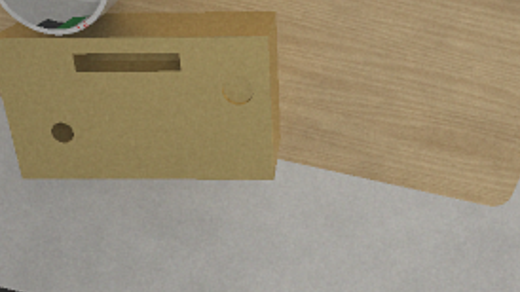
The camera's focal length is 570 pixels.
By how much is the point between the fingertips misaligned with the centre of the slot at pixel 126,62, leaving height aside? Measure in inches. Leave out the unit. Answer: 4
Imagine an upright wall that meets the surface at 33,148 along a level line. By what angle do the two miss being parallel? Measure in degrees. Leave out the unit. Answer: 90
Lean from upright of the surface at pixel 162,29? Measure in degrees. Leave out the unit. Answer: 1
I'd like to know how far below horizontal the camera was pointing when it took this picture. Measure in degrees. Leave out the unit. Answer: 63
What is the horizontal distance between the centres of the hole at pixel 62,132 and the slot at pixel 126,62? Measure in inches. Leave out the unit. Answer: 2
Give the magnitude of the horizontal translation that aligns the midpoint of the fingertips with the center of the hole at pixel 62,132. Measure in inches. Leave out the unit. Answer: 5
